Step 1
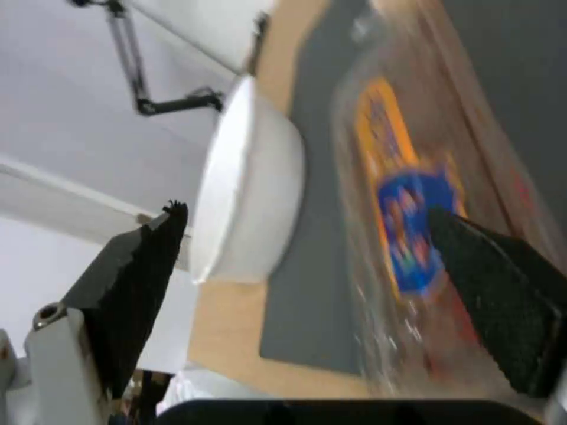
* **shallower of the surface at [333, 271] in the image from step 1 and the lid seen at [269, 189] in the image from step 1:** the surface at [333, 271] in the image from step 1
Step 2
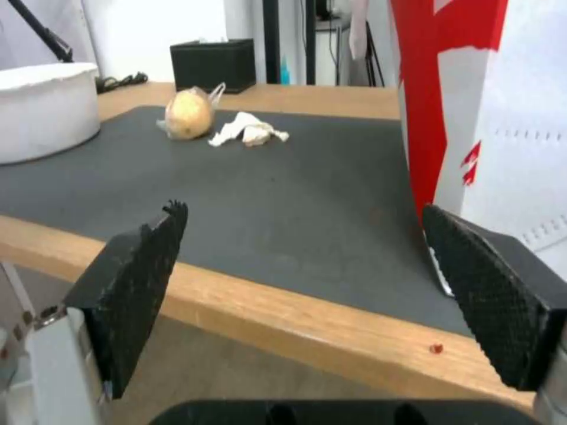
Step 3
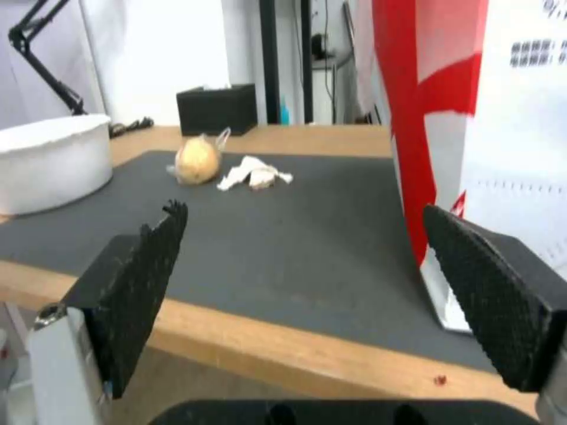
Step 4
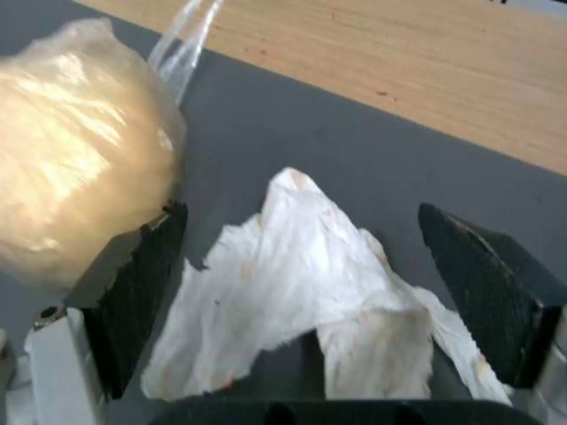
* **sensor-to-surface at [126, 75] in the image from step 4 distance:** 12.3 cm
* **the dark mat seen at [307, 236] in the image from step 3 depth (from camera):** 37.8 cm
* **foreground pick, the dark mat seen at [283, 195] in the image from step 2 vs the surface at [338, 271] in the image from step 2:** the surface at [338, 271] in the image from step 2
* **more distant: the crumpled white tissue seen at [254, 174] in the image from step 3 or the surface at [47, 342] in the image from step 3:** the crumpled white tissue seen at [254, 174] in the image from step 3
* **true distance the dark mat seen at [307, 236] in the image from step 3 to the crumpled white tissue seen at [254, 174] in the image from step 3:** 17.2 cm
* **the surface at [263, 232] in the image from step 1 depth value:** 34.4 cm
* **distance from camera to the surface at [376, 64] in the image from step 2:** 279.0 cm
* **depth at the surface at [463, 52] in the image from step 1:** 21.2 cm
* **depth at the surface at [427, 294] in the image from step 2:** 23.1 cm
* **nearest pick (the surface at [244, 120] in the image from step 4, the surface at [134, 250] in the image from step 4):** the surface at [134, 250] in the image from step 4
